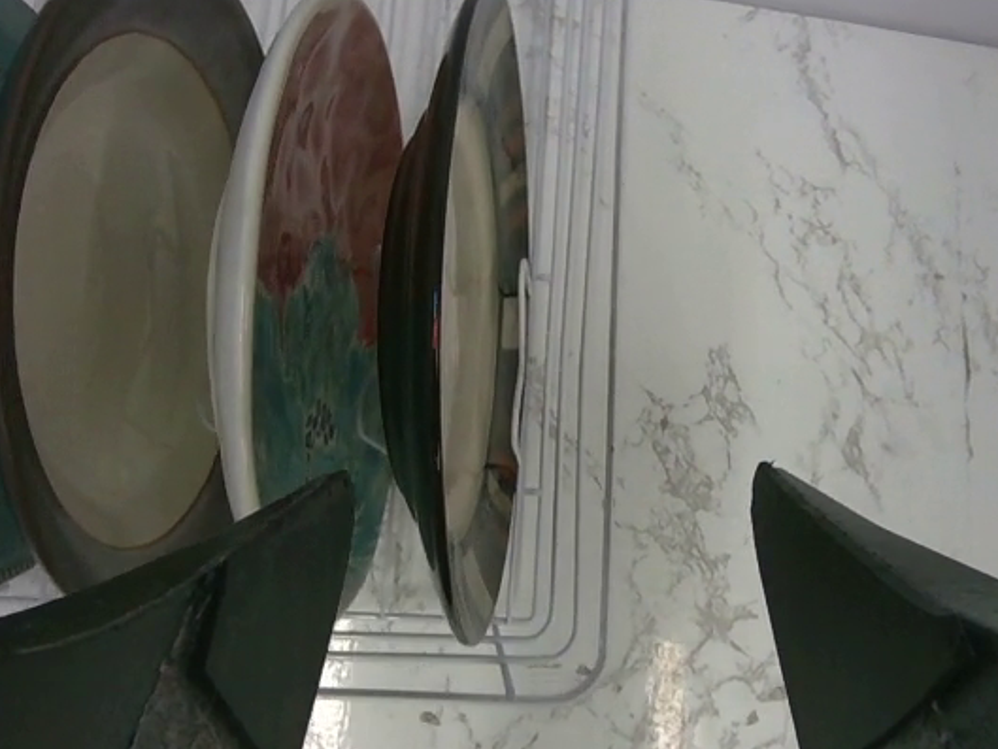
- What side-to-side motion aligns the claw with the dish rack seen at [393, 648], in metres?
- left by 0.080 m
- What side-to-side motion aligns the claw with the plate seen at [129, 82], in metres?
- left by 0.129 m
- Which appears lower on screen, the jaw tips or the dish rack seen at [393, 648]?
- the dish rack seen at [393, 648]
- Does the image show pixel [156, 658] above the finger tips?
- no
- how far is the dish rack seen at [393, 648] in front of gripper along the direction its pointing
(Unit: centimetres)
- 5.6 cm
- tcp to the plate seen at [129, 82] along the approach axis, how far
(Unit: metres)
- 0.135 m
